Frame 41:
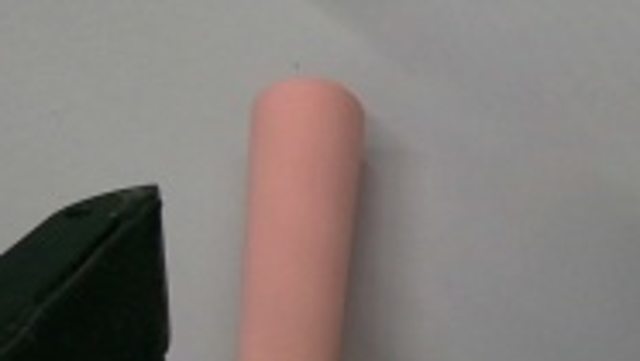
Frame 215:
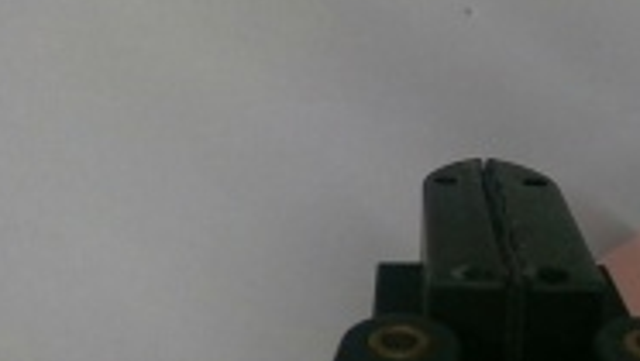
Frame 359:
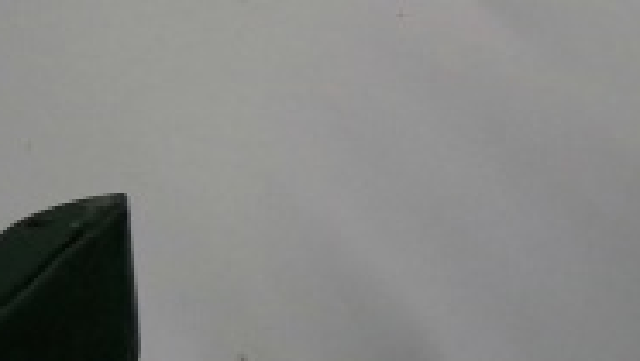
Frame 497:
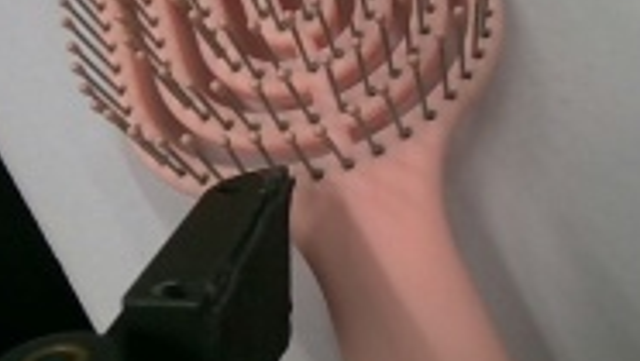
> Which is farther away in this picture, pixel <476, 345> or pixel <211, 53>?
Farther: pixel <211, 53>
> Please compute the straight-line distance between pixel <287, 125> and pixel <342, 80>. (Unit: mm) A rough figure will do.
About 12 millimeters, straight-line.
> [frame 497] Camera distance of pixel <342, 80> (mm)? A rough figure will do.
Pixel <342, 80> sits about 130 millimeters away.
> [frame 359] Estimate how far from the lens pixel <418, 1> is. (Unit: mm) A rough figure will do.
Pixel <418, 1> sits about 233 millimeters away.
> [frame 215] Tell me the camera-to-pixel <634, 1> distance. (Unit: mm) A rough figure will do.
About 138 millimeters.
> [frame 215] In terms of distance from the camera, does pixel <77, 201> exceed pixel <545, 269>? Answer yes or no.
yes
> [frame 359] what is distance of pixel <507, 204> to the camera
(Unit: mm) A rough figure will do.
188 millimeters, roughly.
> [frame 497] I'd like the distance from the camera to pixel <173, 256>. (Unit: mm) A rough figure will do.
About 74 millimeters from the camera.
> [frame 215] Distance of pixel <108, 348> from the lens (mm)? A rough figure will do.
Pixel <108, 348> sits about 128 millimeters away.
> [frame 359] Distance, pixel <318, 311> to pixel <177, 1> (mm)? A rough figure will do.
Looks like 125 millimeters.
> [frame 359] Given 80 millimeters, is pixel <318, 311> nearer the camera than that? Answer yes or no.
no
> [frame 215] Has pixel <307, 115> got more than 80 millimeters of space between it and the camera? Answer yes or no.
yes
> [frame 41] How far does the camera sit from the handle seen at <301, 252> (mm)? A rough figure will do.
168 millimeters from the camera.
